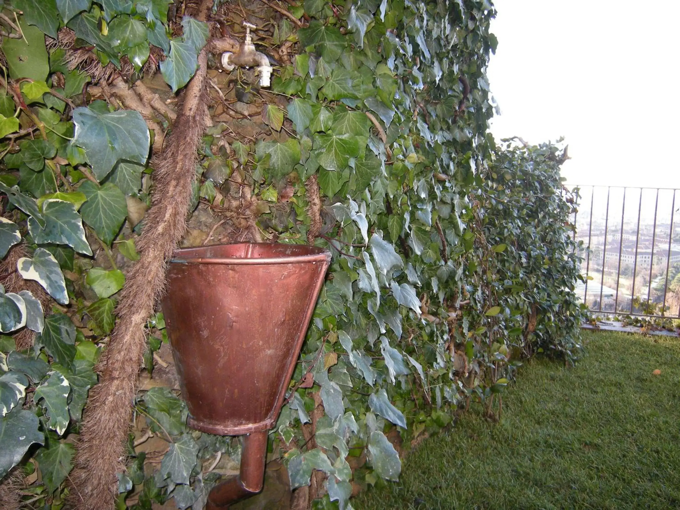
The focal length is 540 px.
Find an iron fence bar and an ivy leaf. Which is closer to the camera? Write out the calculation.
Iron fence bar: at (669, 253), depth ~ 462.6 cm
Ivy leaf: at (111, 138), depth ~ 82.0 cm
Depths: 82.0 < 462.6
Answer: ivy leaf
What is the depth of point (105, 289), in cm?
95.3
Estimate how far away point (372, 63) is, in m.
1.257
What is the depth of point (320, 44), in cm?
116.7
